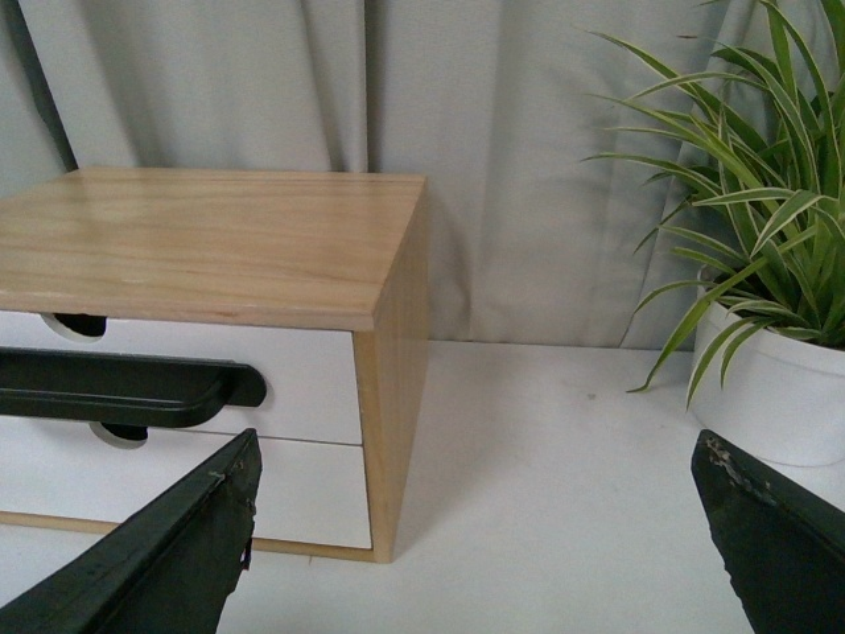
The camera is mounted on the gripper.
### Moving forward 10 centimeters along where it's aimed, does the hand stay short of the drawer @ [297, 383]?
yes

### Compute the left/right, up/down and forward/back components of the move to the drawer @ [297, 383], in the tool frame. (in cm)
7.8 left, then 10.6 down, then 16.1 forward

